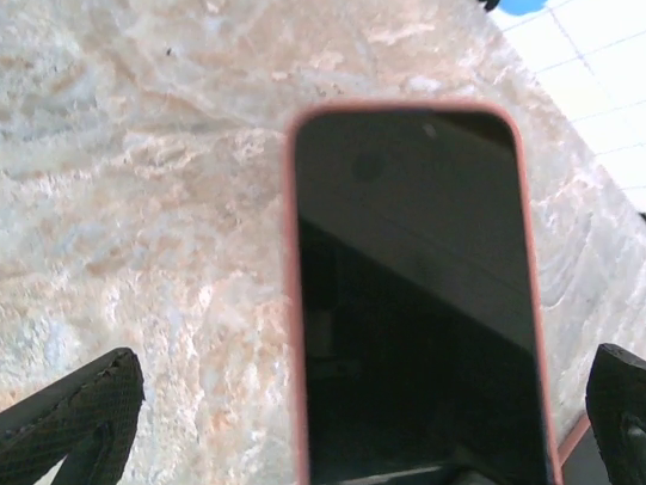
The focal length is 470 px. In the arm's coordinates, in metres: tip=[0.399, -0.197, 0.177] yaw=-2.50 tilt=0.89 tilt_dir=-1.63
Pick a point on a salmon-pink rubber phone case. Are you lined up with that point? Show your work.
Salmon-pink rubber phone case: pixel (300, 430)
Where the gripper would land, going straight down: (287, 355)
Gap right in the image ≈ 0.004 m
Gap up in the image ≈ -0.019 m
Image right, in the arm's axes = (cos(yaw), sin(yaw)) = (cos(-2.50), sin(-2.50)) = (-0.801, -0.598)
Image up, in the arm's axes = (-sin(yaw), cos(yaw)) = (0.598, -0.801)
Move = gap right * image right + gap up * image up = 0.004 * (-0.801, -0.598) + (-0.019) * (0.598, -0.801) = (-0.015, 0.013) m
Target = tip + move = (0.399, -0.197) + (-0.015, 0.013) = (0.384, -0.184) m
Length of the move = sqrt((-0.015)^2 + 0.013^2) = 0.01985 m
Lined up (within 0.02 m)? 0.01985 < 0.02, so yes
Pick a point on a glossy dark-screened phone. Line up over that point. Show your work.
Glossy dark-screened phone: pixel (416, 331)
Where the gripper would land, going straight down: (287, 355)
Gap right in the image ≈ 0.034 m
Gap up in the image ≈ 0.005 m
Image right, in the arm's axes = (cos(yaw), sin(yaw)) = (cos(-2.50), sin(-2.50)) = (-0.801, -0.598)
Image up, in the arm's axes = (-sin(yaw), cos(yaw)) = (0.598, -0.801)
Move = gap right * image right + gap up * image up = 0.034 * (-0.801, -0.598) + 0.005 * (0.598, -0.801) = (-0.024, -0.024) m
Target = tip + move = (0.399, -0.197) + (-0.024, -0.024) = (0.375, -0.221) m
Length of the move = sqrt((-0.024)^2 + (-0.024)^2) = 0.034 m
Lined up before the move (within 0.02 m)? 0.034 >= 0.02, so no
